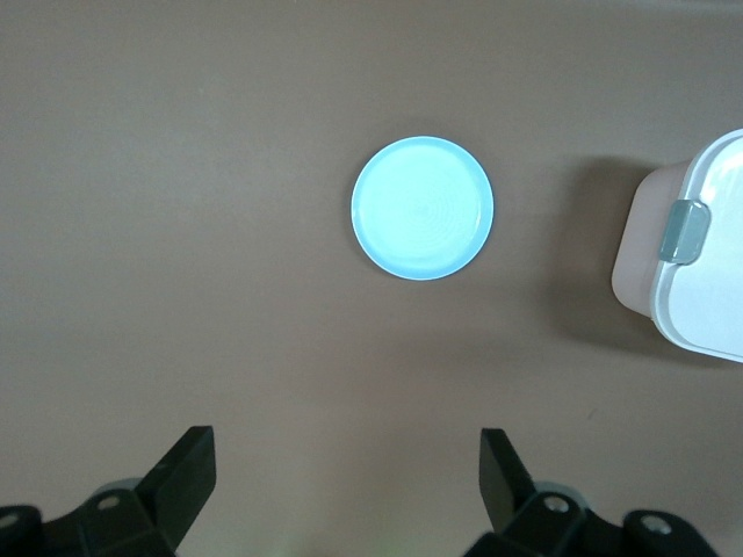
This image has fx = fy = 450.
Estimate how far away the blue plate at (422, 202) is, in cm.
58.5
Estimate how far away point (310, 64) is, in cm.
57.7
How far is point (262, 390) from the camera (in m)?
0.64
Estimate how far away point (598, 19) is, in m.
0.57
